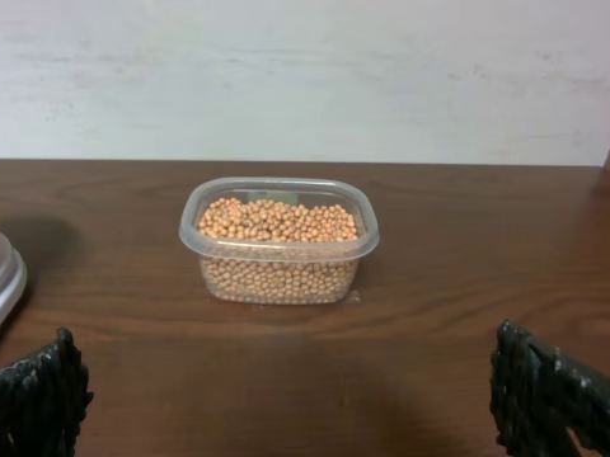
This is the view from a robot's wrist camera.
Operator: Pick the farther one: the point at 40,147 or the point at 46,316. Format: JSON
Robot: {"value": "point at 40,147"}
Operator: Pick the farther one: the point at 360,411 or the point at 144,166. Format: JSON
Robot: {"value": "point at 144,166"}
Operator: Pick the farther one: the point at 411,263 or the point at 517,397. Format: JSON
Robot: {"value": "point at 411,263"}
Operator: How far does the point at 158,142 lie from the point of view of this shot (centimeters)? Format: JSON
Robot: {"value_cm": 57.9}
